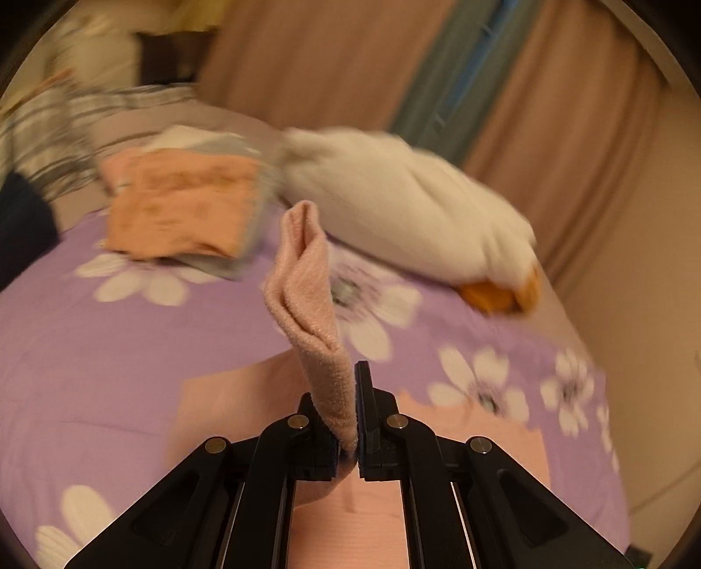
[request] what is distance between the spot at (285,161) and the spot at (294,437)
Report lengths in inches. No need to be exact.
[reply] About 17in.
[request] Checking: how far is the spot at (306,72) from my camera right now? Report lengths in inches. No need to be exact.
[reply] About 32in.
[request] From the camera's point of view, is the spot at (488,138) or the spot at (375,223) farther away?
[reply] The spot at (488,138).
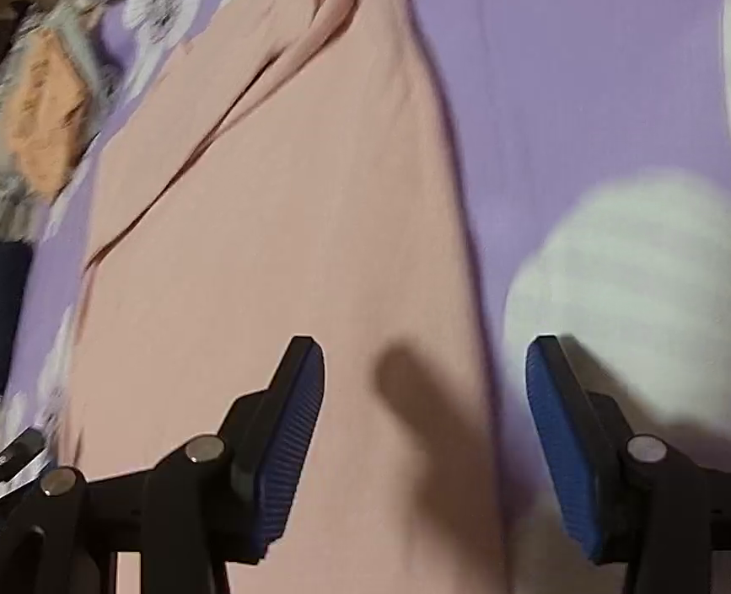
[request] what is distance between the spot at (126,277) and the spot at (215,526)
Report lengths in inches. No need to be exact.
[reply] About 12in.
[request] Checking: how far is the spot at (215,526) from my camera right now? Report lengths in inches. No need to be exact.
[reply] About 3in.
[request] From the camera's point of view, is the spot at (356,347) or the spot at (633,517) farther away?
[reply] The spot at (356,347).
